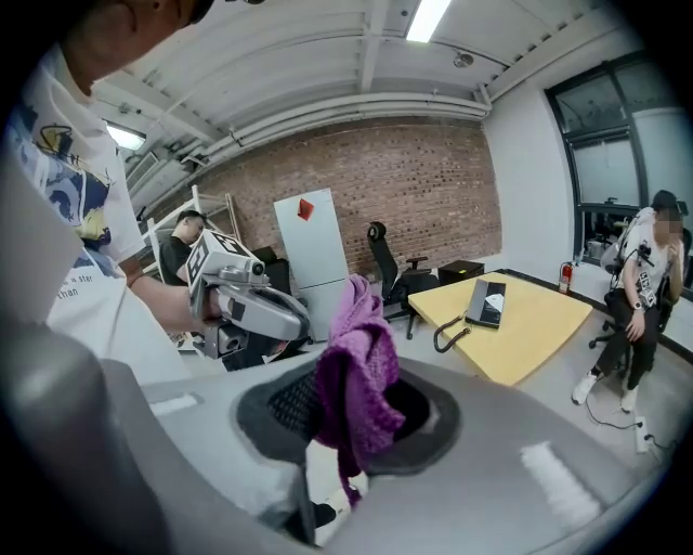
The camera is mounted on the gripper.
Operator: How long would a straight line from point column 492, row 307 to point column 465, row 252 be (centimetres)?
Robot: 205.6 cm
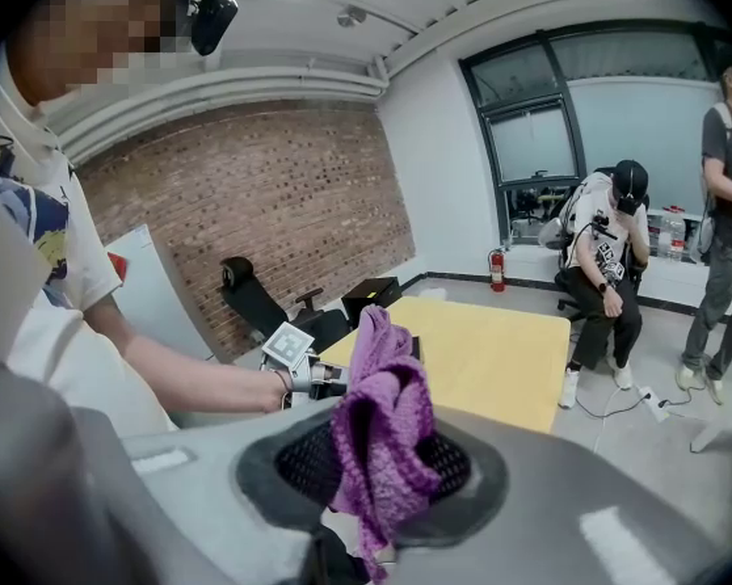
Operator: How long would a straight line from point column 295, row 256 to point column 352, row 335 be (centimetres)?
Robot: 139.4 cm
